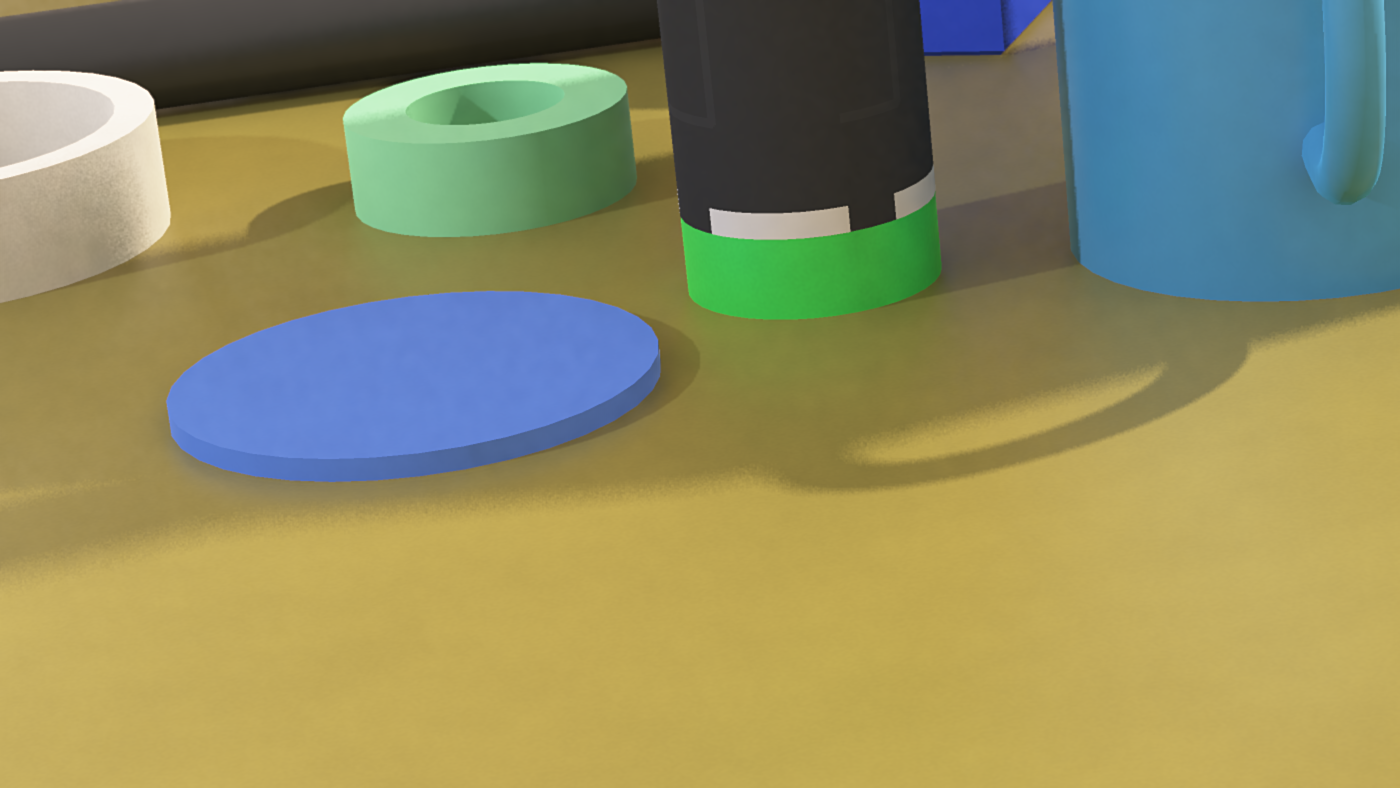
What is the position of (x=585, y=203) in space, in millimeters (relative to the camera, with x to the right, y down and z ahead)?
(-22, -37, 795)

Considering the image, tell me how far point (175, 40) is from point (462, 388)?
8.88 inches

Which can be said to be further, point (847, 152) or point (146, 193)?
point (146, 193)

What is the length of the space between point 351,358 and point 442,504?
0.228 ft

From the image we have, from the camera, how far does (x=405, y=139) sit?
31.11 inches

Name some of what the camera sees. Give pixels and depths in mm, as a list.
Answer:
- coaster [414, 386]: 696 mm

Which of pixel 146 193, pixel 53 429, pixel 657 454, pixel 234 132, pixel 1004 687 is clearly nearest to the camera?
pixel 1004 687

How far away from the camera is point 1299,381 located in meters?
0.665

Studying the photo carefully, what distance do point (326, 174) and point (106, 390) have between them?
13.1 cm

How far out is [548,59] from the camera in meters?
0.915

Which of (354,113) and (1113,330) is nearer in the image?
(1113,330)

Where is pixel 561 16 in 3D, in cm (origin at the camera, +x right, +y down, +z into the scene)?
(-3.1, -8.4, 90.3)

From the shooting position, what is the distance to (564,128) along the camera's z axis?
2.587ft

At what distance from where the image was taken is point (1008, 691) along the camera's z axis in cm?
55.9

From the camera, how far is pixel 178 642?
1.992 feet

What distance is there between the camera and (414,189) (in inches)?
31.13

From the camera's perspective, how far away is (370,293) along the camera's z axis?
762 mm

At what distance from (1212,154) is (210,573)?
19.0 cm
